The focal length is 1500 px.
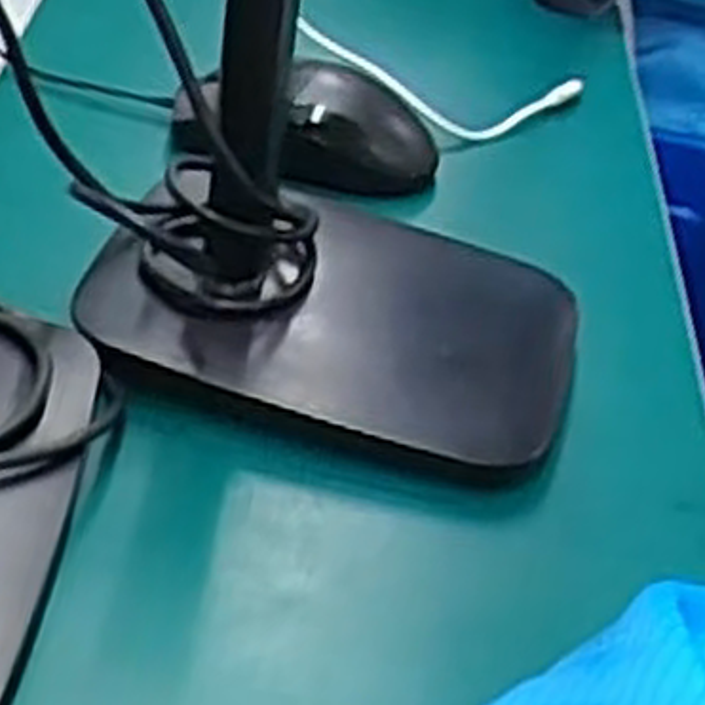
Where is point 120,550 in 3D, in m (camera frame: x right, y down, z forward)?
(-0.068, 0.058, 0.448)

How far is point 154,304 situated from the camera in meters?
0.512

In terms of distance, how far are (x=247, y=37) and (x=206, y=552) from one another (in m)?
0.182

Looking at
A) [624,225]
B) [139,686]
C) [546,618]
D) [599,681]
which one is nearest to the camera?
[599,681]

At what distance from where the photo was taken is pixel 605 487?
497 millimetres

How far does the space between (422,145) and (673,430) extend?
186 millimetres

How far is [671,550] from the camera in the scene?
482 millimetres

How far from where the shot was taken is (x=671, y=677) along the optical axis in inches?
13.71

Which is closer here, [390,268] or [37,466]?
[37,466]

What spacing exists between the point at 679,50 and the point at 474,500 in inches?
25.95

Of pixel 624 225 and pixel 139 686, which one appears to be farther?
pixel 624 225

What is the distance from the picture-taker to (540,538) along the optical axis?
0.479 metres

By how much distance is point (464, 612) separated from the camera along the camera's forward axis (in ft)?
1.495

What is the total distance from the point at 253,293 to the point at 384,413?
69 mm

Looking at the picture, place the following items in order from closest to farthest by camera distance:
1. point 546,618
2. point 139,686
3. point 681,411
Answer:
1. point 139,686
2. point 546,618
3. point 681,411

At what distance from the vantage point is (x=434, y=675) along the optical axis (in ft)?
1.424

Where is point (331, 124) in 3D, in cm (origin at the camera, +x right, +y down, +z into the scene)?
(-0.9, -9.4, 61.7)

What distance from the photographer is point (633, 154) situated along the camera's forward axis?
68.5cm

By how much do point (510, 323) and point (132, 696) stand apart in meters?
0.207

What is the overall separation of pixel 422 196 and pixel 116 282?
6.21 inches

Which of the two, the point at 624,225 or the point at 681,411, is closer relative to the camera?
the point at 681,411

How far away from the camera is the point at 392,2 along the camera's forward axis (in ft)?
2.679

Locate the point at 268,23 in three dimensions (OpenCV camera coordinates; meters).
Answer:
(-0.029, -0.115, 0.517)
